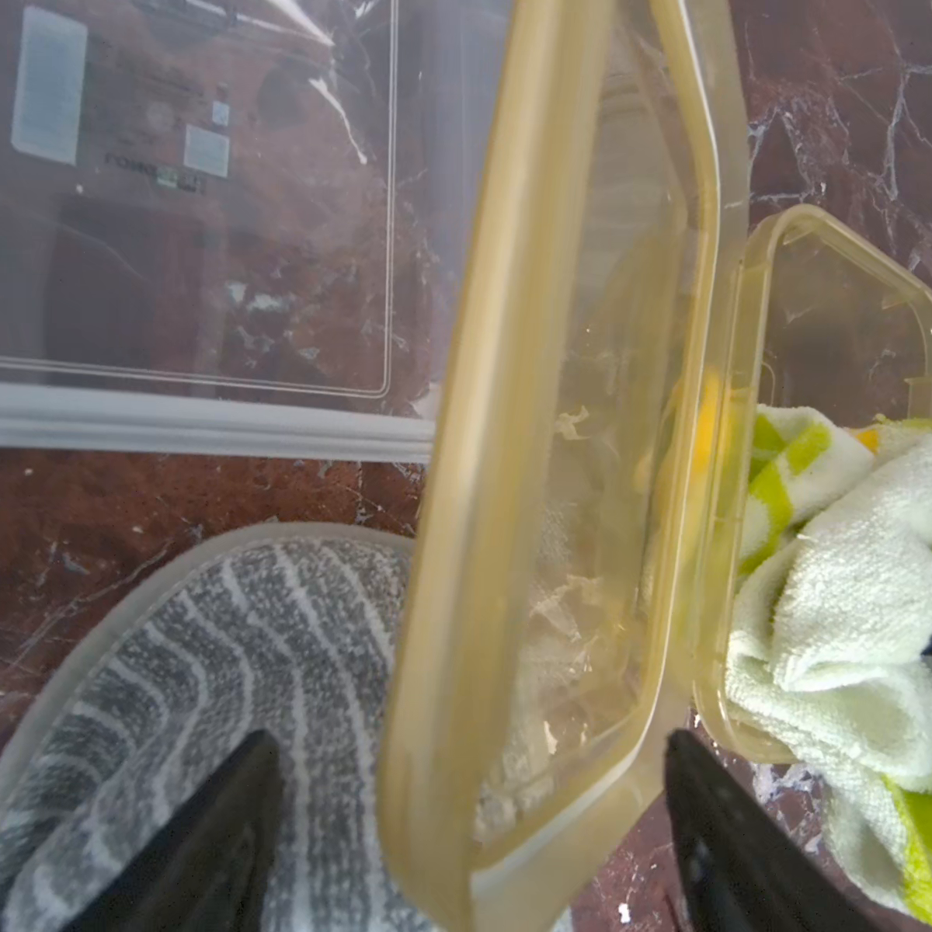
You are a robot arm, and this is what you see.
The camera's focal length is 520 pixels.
| distance from camera to the sticker @ (52, 50) | 13 cm |
| distance from camera to the grey striped cloth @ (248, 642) | 13 cm |
| left-right and up-down from the tool axis to the sticker @ (52, 50) | Left: 11 cm, up: 12 cm |
